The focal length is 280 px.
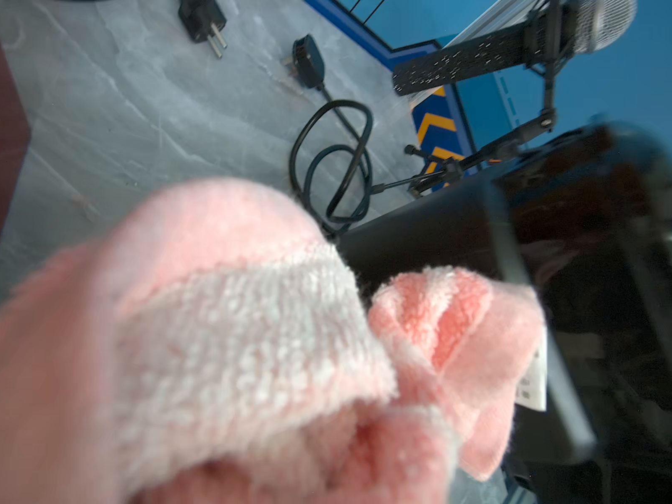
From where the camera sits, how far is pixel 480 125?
0.560 meters

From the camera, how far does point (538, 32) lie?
27.9 cm

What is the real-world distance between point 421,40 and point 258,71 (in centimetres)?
41.5

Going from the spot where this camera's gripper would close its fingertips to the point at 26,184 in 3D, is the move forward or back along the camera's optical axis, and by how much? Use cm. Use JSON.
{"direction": "forward", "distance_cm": 6.2}

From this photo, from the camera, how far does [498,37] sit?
1.030 feet

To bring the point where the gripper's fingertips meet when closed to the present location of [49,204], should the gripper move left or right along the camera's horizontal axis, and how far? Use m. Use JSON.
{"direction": "left", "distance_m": 0.167}

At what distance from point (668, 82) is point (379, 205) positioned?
16.67 inches

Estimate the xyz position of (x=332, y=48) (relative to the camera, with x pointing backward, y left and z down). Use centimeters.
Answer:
(-43.9, 0.5, -30.0)

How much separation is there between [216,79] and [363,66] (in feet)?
1.036

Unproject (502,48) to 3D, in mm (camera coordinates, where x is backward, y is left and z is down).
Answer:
(-316, -186, -214)

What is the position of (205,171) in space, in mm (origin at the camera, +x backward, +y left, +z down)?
(-234, 110, -63)

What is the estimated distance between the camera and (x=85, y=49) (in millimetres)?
197

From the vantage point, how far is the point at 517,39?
0.301 meters

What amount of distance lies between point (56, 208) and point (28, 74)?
3.32 inches

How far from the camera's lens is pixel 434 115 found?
2.076 ft

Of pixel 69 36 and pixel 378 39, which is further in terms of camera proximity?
pixel 378 39

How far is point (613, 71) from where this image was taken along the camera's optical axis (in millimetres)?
427

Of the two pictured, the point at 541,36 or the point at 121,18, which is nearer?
the point at 121,18

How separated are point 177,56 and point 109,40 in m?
0.049

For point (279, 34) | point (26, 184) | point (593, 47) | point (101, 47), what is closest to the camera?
point (26, 184)

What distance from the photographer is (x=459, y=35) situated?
55.9 cm

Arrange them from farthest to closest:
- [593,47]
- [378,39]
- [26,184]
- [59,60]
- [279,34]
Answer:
[378,39], [279,34], [593,47], [59,60], [26,184]

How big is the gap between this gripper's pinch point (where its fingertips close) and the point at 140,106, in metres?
0.243

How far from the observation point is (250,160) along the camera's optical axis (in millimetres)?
270

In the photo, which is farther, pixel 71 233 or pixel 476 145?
pixel 476 145

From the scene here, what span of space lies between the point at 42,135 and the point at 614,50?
68.8 centimetres

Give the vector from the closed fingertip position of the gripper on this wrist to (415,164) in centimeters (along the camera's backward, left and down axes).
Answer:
(-43.4, -15.0, -20.4)
